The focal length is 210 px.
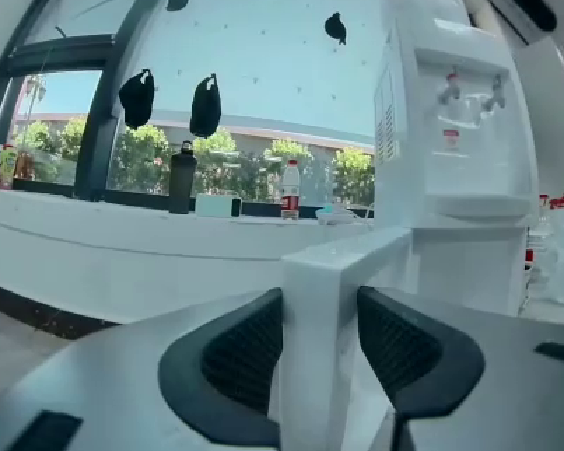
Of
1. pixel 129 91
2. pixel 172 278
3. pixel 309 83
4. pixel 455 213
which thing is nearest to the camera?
pixel 455 213

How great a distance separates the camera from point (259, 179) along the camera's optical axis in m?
0.875

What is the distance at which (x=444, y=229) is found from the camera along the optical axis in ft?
0.920

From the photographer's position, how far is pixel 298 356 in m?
0.107

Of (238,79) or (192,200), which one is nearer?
(192,200)

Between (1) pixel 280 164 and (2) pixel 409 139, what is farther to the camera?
(1) pixel 280 164

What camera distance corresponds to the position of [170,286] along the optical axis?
508 mm

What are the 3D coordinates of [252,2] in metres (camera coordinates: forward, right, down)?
(0.763, -0.211, -1.162)

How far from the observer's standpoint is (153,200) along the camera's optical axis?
0.750 m

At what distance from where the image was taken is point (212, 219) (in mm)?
528

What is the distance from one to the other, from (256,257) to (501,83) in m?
0.666

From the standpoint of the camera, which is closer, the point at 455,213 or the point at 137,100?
the point at 455,213

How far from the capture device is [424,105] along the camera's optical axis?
0.290 metres

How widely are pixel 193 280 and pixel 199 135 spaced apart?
581 millimetres

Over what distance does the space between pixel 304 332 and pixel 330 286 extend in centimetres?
2.9

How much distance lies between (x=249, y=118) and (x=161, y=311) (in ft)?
2.522

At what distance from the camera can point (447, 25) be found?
0.770 ft

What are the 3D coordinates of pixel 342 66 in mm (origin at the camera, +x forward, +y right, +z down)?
(886, 296, -832)

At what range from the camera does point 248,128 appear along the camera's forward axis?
2.767ft

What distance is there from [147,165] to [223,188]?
1.076 ft

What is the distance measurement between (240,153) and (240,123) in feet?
0.425

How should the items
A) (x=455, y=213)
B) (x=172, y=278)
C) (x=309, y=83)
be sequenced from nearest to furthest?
1. (x=455, y=213)
2. (x=172, y=278)
3. (x=309, y=83)

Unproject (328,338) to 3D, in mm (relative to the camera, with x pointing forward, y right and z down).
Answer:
(103, 22, 58)
